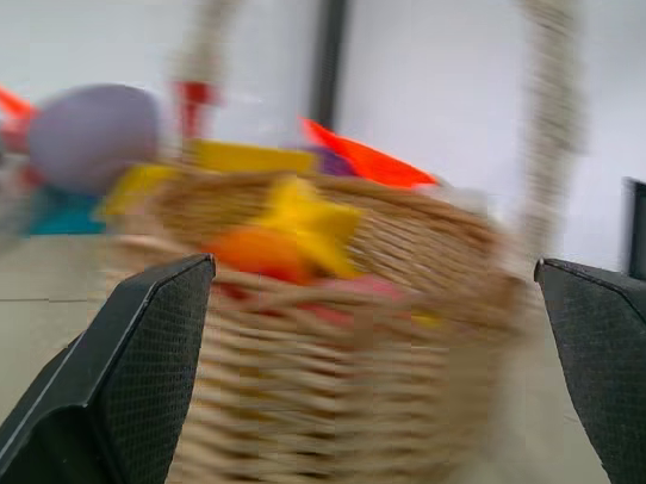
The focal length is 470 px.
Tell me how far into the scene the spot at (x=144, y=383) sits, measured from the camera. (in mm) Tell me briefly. Around 67 millimeters.
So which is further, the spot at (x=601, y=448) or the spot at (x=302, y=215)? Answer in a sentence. The spot at (x=302, y=215) lies farther out.
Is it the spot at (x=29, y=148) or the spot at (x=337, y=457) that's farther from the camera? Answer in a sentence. I think the spot at (x=29, y=148).
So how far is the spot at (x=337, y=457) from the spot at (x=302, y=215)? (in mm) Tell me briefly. Somewhere around 127 millimeters.
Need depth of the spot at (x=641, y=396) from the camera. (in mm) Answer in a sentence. It's about 66 millimeters away.
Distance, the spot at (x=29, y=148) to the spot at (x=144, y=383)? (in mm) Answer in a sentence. My estimate is 415 millimeters.
